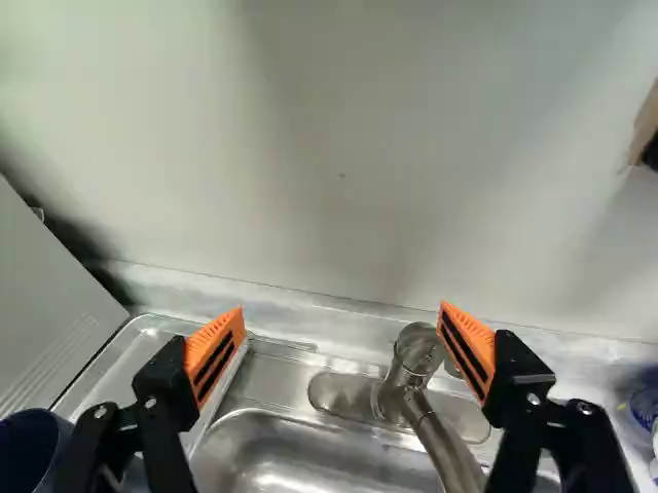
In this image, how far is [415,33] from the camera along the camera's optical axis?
17.3 cm

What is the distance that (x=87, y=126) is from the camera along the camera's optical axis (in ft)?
0.905

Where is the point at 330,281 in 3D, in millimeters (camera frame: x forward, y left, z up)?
(375, 11, -38)

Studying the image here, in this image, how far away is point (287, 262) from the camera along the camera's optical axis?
14.34 inches

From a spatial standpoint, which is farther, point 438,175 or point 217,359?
point 438,175

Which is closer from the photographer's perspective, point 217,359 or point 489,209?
point 217,359

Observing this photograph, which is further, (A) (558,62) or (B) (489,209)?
(B) (489,209)

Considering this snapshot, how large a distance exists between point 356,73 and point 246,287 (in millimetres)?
337

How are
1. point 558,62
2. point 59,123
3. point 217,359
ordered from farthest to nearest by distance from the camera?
point 59,123, point 558,62, point 217,359

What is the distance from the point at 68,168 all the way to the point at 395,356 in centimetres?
49.1

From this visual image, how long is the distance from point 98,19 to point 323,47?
0.204m

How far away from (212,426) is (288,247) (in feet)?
0.909

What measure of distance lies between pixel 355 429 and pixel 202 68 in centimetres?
45.6

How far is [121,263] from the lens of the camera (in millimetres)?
448

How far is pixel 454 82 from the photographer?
7.38 inches

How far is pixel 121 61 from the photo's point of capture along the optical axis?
222 mm

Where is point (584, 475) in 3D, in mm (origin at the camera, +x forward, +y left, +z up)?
(79, -84, -74)

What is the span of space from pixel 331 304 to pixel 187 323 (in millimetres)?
275

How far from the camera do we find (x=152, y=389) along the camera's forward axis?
4.07 inches

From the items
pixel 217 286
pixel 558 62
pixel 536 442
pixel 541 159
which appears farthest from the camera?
pixel 217 286

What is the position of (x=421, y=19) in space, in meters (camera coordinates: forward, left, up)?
(0.168, -0.058, 0.167)

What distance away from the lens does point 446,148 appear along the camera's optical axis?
22.0 centimetres

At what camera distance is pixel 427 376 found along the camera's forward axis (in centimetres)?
24.8
